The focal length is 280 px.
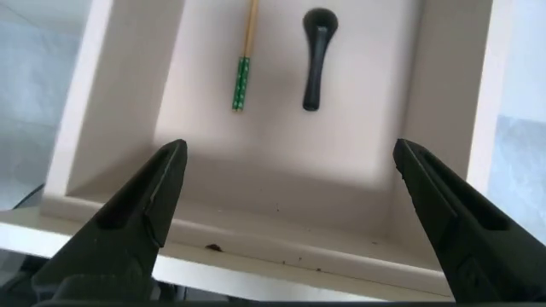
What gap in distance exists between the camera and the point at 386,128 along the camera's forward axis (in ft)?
1.215

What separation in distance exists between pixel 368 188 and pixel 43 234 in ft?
1.109

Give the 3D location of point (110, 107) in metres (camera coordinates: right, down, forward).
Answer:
(-0.159, -0.045, 0.275)

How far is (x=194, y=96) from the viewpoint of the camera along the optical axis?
38.7 cm

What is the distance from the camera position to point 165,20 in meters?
0.350

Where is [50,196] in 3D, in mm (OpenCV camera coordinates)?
(-188, 37, 237)

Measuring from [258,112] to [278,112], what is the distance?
0.090 ft

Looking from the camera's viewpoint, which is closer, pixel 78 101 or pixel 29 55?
pixel 78 101

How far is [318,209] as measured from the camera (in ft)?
1.209

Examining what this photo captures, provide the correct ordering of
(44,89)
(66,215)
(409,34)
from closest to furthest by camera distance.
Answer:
(66,215) < (409,34) < (44,89)

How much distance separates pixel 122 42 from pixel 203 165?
0.172 metres

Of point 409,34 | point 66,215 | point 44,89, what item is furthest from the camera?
point 44,89

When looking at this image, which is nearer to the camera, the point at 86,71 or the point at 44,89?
the point at 86,71

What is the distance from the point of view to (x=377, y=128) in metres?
0.372

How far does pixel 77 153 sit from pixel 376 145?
13.25 inches

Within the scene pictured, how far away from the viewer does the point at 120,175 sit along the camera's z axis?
313mm

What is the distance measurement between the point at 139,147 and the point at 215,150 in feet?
0.309

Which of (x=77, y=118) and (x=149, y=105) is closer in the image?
(x=77, y=118)

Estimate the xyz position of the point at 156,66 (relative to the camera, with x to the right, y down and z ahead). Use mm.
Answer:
(-145, -110, 353)

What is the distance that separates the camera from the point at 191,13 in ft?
1.279

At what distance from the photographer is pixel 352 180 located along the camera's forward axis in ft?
1.217

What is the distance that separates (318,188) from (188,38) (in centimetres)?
27.4

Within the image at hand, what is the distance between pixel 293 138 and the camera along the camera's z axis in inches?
15.22
